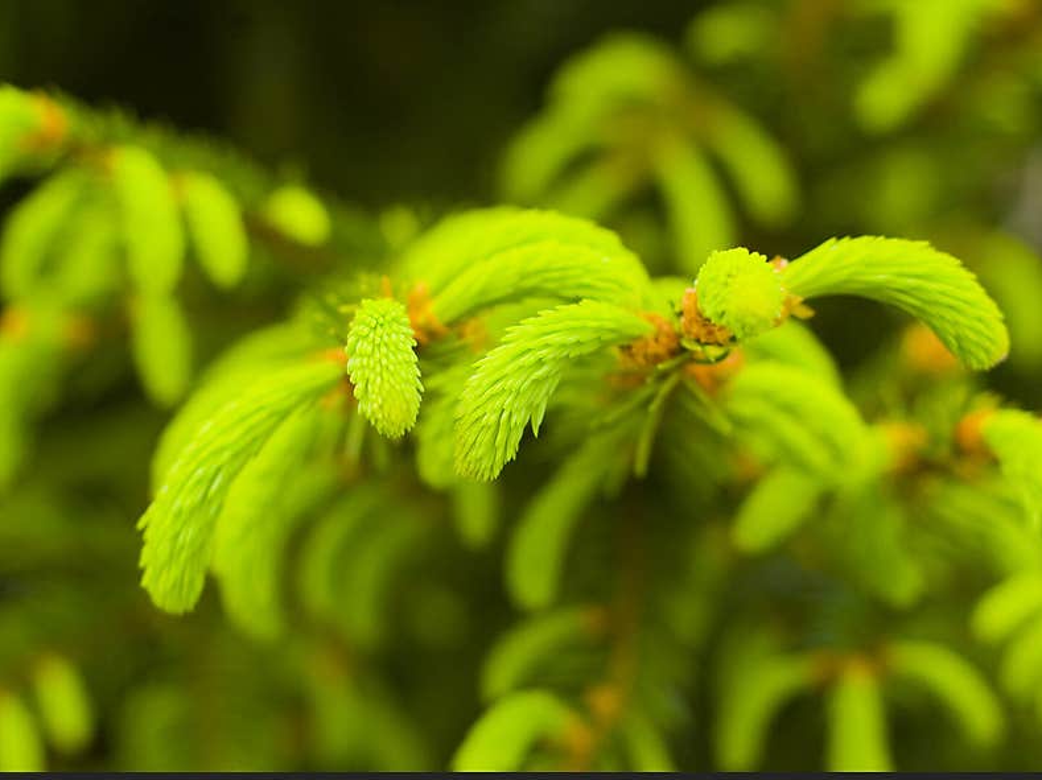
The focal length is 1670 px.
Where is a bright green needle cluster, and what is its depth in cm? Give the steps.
Location: (384, 366)
Edge pixels: (375, 300), (395, 437)
Size in the image = sqrt((395 - 375)**2 + (437 - 300)**2) = 138 px
Actual size ~ 2.1 cm
Distance from the camera = focal length * actual size / size in the image = 1670 * 2.1 / 138 = 25.4 cm
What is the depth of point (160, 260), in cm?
31.0
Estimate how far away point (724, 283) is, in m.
0.254
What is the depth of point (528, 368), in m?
0.254
